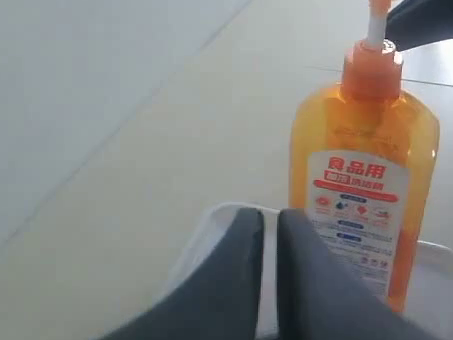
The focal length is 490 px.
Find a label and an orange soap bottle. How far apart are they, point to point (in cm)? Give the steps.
Label: pixel (356, 194), depth ≈ 30.7 cm
Orange soap bottle: pixel (365, 137), depth ≈ 28.9 cm
Gap across the image ≈ 3.6 cm
Depth gap = 30.7 − 28.9 = 1.8 cm
Distance = √(gap across the image² + depth gap²) = √(3.6² + 1.8²) = 4.0 cm
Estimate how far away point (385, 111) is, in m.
0.292
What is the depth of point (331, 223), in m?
0.327
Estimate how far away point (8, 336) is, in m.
0.418
